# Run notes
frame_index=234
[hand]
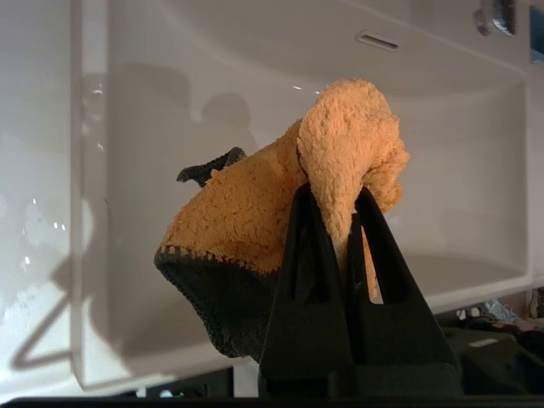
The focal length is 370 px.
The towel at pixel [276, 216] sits 12.8 cm from the camera.
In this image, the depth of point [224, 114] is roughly 40.2 cm.
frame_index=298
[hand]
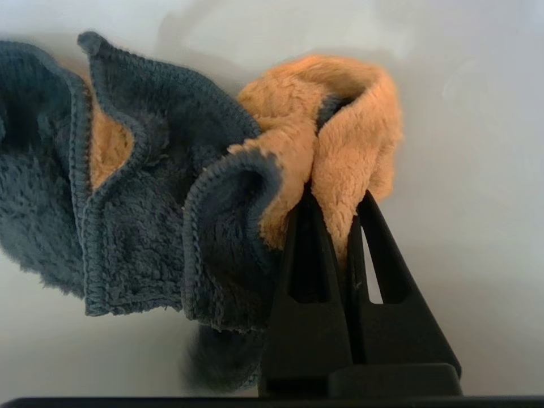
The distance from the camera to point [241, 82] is 13.7 cm.
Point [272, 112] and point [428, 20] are 6.4 cm apart.
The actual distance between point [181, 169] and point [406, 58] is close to 9.0 cm.
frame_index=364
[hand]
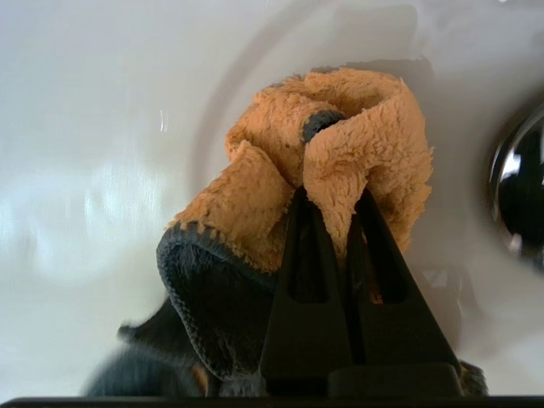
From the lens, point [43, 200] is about 15.1 cm away.
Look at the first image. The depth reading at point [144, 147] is 33.1 cm.
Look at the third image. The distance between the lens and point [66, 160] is 14.7 cm.
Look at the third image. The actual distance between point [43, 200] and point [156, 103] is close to 6.0 cm.
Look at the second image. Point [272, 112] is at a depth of 12.7 cm.
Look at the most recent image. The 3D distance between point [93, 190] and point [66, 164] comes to 1.4 cm.
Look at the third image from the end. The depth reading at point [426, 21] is 45.6 cm.
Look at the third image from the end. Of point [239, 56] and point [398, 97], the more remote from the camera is point [398, 97].
